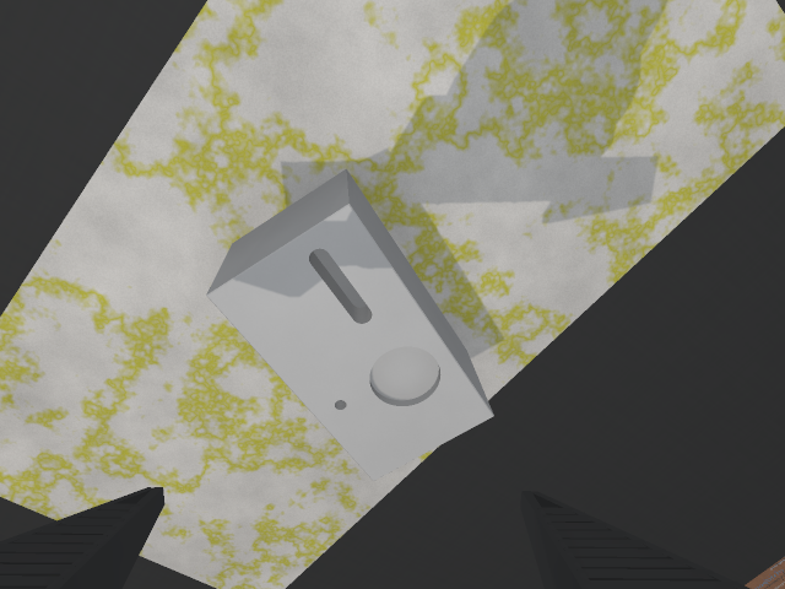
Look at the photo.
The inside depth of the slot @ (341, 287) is 1.5 centimeters.
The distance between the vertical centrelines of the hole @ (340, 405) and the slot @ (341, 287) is 5.9 centimeters.
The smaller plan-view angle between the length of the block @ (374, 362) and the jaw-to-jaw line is 57 deg.
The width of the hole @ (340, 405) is 0.5 centimeters.
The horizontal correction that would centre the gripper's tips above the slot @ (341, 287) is 1.4 centimeters.
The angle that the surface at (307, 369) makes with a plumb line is 90 deg.
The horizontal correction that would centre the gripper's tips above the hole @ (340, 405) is 4.4 centimeters.
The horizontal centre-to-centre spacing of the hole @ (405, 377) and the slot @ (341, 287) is 5.3 centimeters.
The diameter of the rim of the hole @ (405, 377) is 3.2 centimeters.
